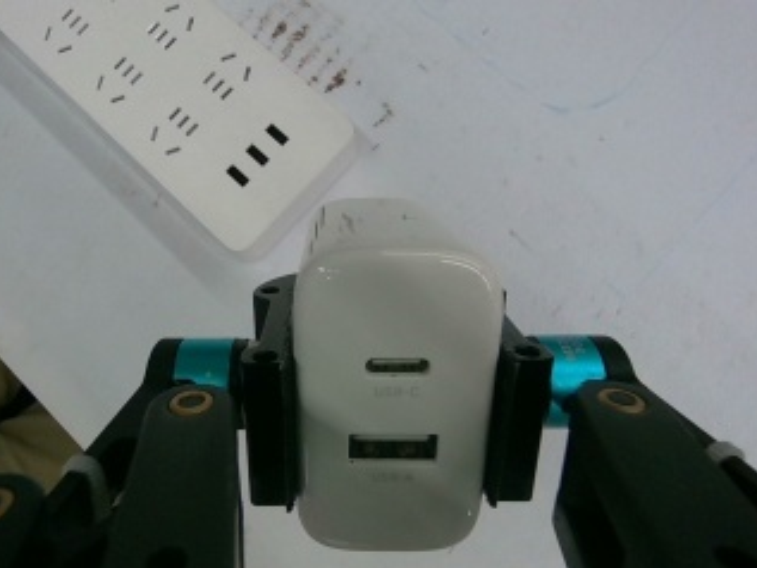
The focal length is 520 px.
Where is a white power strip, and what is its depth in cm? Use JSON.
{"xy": [220, 122], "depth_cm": 25.7}
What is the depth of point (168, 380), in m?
0.08
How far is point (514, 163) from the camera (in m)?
0.27
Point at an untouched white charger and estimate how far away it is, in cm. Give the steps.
Location: (399, 292)
Endpoints: (299, 374), (493, 374)
Size in pixels = 493 - 299 = 194 px
True size ≈ 3.0 cm
Distance = focal length * true size / size in pixels = 520 * 3.0 / 194 = 8.0 cm
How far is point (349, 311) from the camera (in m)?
0.08
